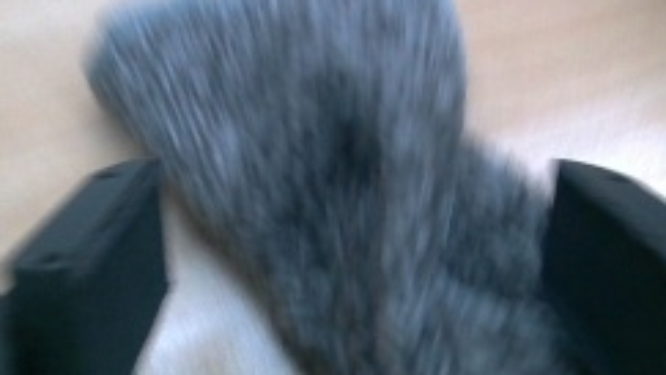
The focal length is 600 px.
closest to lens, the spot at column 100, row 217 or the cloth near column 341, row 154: the spot at column 100, row 217
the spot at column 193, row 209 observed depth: 12.8 cm
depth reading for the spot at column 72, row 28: 17.6 cm
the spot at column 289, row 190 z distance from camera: 12.1 cm
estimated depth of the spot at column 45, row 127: 15.8 cm
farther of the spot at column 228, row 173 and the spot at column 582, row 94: the spot at column 582, row 94
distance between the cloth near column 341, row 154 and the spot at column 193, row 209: 3.5 cm
